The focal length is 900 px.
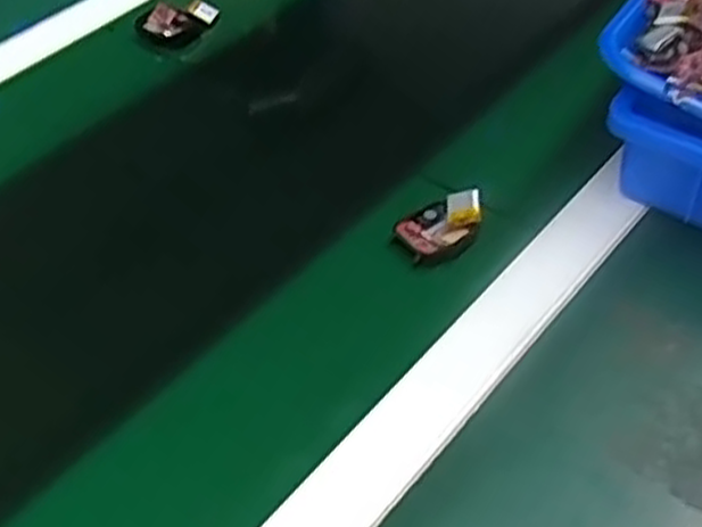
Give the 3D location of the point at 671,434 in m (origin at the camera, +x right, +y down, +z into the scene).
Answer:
(0.155, 0.082, 0.423)

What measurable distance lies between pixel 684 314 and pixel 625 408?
0.083 meters

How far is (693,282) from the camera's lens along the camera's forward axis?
504 millimetres

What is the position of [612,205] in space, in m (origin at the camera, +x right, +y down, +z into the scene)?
(0.163, -0.036, 0.554)

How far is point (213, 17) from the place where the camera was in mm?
721

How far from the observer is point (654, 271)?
507 millimetres

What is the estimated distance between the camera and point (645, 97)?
18.84 inches

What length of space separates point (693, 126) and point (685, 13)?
70mm

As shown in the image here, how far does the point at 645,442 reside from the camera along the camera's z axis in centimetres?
42.0

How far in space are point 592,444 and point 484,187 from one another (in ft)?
0.646

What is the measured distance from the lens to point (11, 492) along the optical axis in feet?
3.659

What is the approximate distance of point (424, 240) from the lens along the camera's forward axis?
52.8cm

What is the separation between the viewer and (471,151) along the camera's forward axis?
1.908 ft

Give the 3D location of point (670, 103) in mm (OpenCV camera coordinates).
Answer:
(168, -84, 471)

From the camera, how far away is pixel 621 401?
0.432 meters
